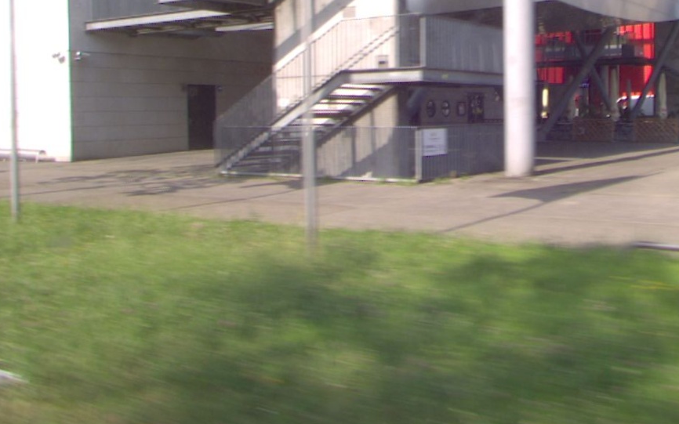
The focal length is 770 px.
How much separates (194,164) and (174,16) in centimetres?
436

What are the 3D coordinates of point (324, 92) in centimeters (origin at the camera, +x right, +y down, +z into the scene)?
(-29, -244, 1636)

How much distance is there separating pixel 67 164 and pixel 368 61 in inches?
406

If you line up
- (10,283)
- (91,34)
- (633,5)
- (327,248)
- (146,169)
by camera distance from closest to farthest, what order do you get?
(10,283) < (327,248) < (146,169) < (633,5) < (91,34)

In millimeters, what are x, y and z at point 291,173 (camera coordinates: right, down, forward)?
(-1012, -810, 16905)

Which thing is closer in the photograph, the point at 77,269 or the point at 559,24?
the point at 77,269

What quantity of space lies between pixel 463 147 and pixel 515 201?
4.26 metres

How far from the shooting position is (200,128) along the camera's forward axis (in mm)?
29593

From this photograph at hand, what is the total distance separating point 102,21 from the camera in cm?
2518

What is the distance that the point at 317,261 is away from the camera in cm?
703

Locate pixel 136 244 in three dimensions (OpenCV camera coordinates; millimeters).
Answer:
(-2160, 310, 8843)

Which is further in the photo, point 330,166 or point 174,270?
point 330,166

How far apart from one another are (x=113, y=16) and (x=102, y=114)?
3117 millimetres

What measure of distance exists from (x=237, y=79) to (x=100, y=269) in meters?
24.6

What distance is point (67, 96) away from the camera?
83.9 ft

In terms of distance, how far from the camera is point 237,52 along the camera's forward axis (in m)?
30.5

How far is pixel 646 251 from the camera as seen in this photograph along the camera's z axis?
685cm

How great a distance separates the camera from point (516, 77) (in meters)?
15.4

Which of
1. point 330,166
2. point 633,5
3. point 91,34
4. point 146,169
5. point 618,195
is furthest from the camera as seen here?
point 91,34

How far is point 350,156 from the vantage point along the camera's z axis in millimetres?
18607

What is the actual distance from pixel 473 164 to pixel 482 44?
2.59 meters

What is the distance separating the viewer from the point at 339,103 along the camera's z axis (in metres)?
17.3

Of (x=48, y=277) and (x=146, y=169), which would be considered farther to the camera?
(x=146, y=169)
